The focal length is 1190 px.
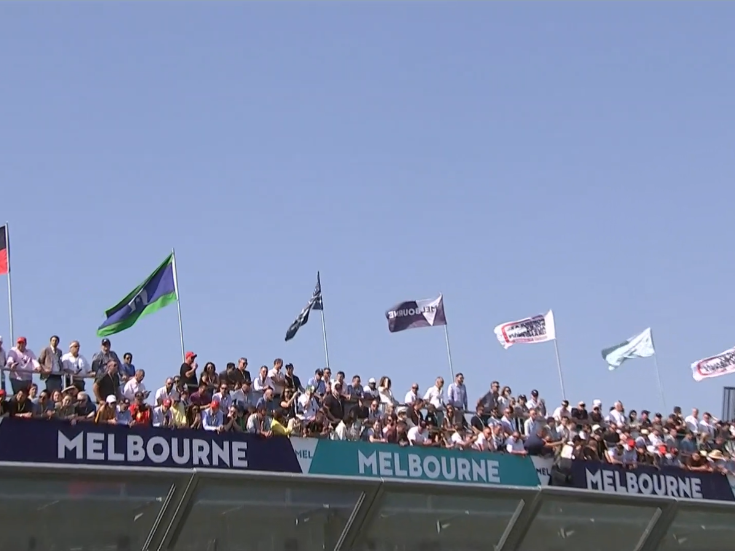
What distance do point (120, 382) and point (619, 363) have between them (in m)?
22.3

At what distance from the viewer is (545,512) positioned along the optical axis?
610 inches

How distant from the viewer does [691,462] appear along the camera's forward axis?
25823 mm

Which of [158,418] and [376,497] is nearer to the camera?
[376,497]

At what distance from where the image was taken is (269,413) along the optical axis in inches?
788

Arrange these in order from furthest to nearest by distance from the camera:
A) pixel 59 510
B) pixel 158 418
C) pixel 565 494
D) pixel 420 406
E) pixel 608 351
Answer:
pixel 608 351, pixel 420 406, pixel 158 418, pixel 565 494, pixel 59 510

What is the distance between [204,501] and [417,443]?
8.60m

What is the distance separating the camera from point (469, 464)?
2150cm

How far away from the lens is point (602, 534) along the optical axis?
16.2m

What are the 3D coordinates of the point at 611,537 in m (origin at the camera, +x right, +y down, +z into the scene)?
(3.33, 3.57, 16.23)

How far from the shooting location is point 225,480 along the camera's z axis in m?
13.5

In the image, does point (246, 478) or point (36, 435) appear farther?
point (36, 435)

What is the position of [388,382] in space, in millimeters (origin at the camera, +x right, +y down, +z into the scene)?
(414, 2164, 23942)

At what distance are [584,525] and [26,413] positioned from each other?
8019mm

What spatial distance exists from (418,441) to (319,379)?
2220 millimetres

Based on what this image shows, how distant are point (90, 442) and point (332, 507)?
4461 mm

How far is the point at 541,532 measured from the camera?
15597 millimetres

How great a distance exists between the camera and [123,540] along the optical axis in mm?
13322

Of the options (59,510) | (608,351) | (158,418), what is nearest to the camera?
(59,510)

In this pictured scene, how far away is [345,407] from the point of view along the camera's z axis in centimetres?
2220

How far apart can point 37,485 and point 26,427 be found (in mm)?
4311

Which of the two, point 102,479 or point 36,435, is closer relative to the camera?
point 102,479

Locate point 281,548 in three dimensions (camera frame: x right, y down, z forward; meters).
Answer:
(-1.02, 3.25, 14.17)
